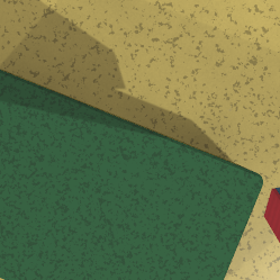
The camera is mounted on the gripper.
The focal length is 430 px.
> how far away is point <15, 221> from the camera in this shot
6.3 in
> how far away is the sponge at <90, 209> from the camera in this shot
6.5 in
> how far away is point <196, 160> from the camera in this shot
6.6 in
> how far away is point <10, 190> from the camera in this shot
6.2 in
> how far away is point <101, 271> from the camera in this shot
6.6 in
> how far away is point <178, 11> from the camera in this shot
7.3 in
